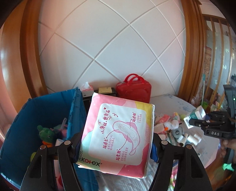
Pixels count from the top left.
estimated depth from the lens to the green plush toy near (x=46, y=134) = 14.4 in
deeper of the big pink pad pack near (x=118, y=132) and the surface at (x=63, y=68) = the surface at (x=63, y=68)
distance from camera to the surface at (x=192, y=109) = 29.3 in
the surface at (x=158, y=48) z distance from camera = 28.5 in
